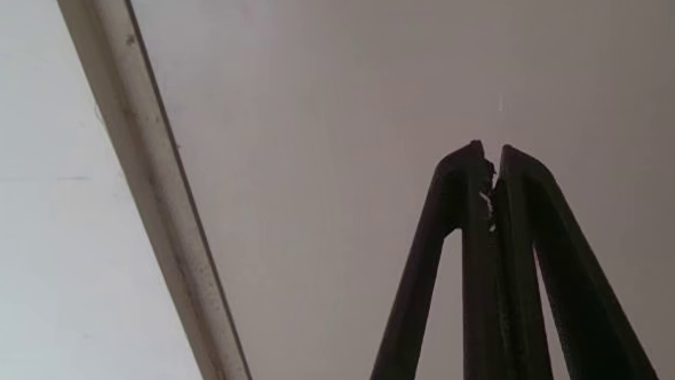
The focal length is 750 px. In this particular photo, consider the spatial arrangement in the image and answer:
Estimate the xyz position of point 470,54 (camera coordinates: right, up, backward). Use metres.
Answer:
(0.097, 0.097, -0.523)

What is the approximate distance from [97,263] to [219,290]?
0.365 feet

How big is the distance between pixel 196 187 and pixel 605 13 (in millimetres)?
352

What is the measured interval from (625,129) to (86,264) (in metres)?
0.467

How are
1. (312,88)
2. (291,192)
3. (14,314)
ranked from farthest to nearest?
(14,314), (291,192), (312,88)

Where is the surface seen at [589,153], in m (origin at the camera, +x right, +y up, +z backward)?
(0.201, 0.029, -0.567)

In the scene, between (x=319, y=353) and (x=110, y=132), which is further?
(x=319, y=353)

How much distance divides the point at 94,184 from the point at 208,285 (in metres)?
0.157

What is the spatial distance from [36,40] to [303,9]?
7.12 inches

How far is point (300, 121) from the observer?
1.896 ft

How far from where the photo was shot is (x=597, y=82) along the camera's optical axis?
1.727 feet

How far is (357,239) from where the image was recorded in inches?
25.71

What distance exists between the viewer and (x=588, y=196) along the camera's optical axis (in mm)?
595

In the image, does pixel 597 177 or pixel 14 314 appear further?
pixel 14 314

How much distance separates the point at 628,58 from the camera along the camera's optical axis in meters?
0.512

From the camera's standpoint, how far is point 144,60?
56.0 centimetres

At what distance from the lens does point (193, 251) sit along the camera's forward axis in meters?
0.682

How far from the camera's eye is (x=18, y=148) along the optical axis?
1.933 feet

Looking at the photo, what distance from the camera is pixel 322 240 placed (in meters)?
0.657

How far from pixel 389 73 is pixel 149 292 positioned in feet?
1.001

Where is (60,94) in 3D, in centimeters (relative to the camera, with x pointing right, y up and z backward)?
(-19.5, 6.8, -55.3)

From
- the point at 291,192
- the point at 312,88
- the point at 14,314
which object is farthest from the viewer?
the point at 14,314

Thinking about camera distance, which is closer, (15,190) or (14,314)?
(15,190)
